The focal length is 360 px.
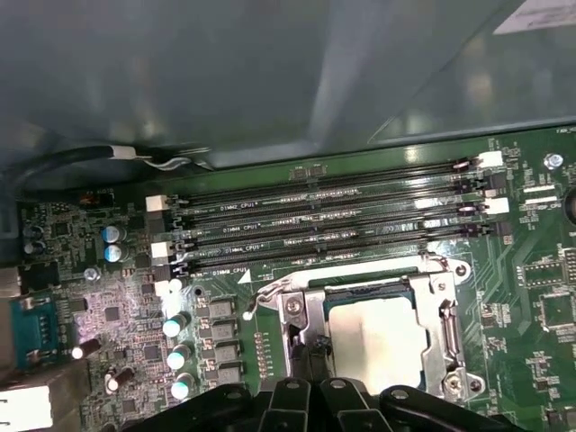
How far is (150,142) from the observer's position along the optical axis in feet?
0.418

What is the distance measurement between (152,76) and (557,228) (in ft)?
0.627

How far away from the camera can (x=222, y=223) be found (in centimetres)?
17.1

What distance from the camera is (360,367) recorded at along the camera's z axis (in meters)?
0.165

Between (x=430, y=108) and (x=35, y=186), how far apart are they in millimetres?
151

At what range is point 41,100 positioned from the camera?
81 mm

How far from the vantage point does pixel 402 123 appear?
13.6cm

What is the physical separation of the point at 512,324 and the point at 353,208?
0.097m

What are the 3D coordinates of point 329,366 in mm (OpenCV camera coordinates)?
(20, 67, 164)

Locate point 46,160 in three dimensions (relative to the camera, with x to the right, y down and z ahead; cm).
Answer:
(-7.7, -1.9, 11.3)

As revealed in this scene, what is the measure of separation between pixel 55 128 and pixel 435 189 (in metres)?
0.153

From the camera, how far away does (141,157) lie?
0.139 m

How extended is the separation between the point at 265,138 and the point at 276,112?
1.21 inches

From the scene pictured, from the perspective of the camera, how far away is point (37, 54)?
63mm

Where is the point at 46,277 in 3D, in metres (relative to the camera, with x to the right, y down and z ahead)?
(-0.113, 0.027, 0.166)

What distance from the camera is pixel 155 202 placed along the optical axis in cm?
15.5

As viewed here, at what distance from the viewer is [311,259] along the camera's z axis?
0.172m
